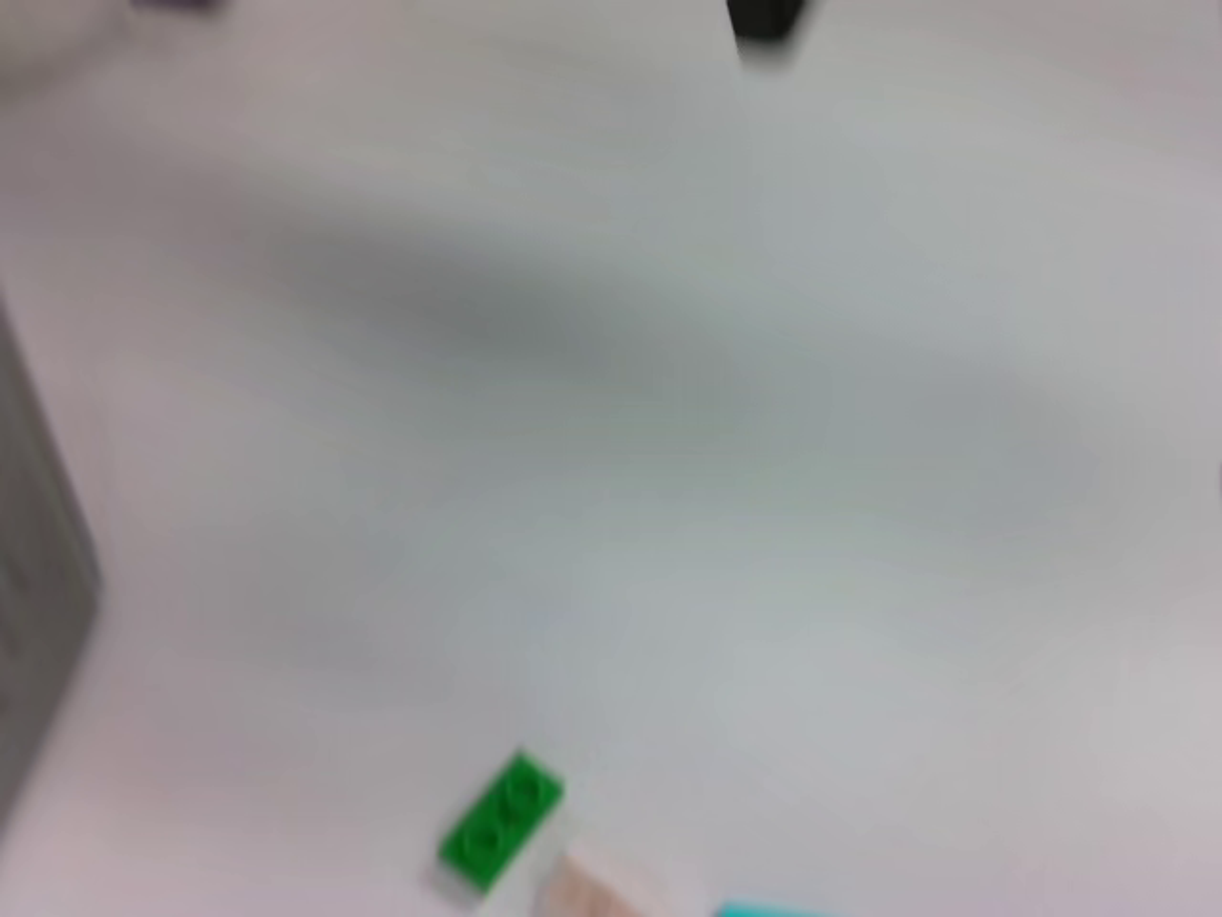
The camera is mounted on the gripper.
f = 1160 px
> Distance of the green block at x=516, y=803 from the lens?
10.9 inches.
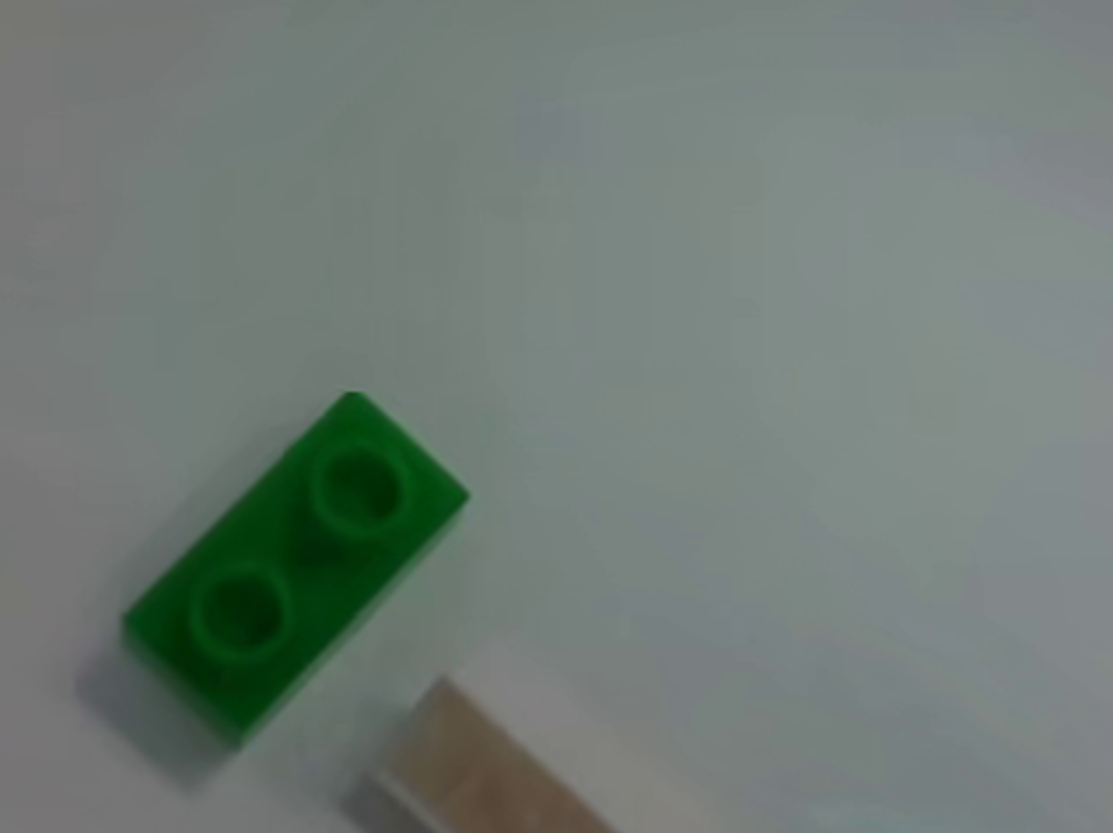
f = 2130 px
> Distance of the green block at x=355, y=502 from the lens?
7.6 inches.
